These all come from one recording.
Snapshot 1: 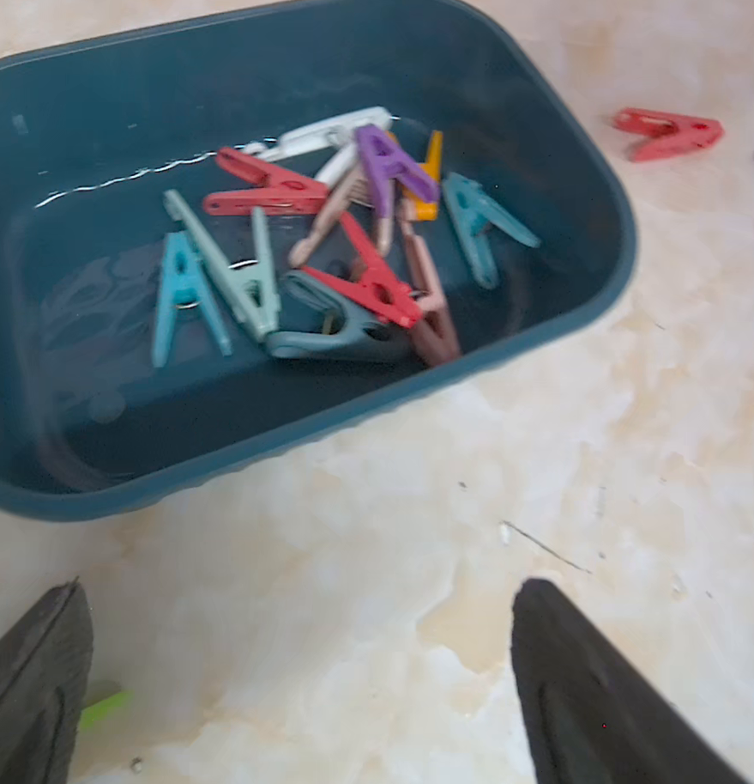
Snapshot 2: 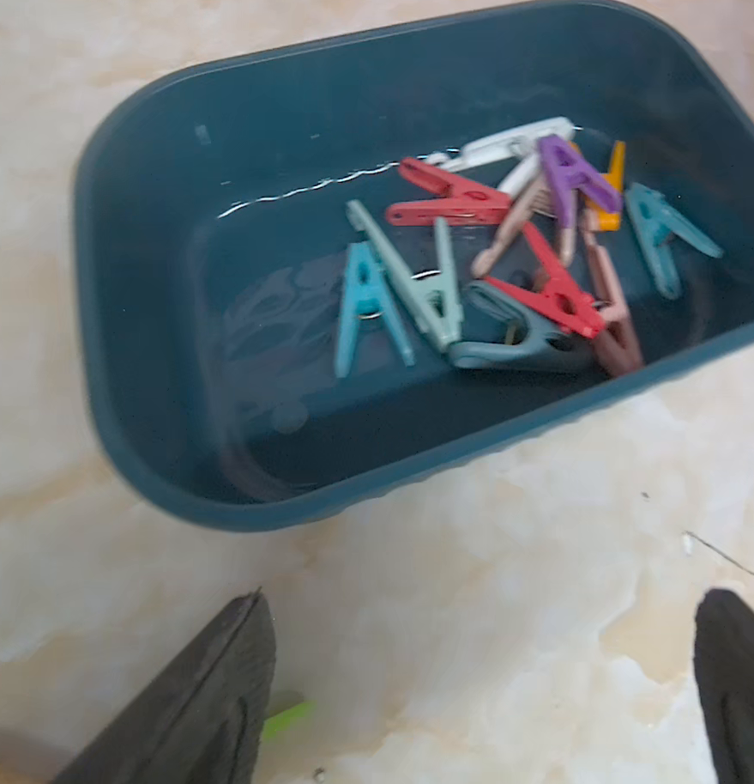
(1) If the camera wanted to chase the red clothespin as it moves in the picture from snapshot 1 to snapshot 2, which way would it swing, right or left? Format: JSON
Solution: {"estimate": "right"}
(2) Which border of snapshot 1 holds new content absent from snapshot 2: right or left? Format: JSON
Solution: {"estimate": "right"}
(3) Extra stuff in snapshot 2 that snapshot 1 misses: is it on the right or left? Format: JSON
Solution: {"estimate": "left"}
